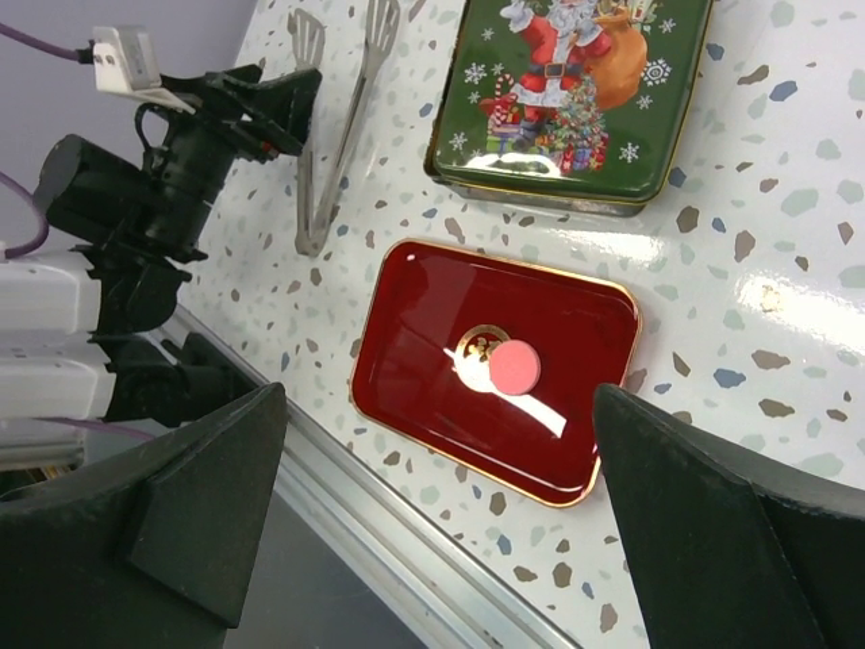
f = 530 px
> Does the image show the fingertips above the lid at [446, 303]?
No
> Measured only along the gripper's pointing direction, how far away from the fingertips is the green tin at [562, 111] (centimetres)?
26.4 cm
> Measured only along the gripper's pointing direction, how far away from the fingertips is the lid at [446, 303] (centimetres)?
23.9 cm
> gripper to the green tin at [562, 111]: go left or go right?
Right
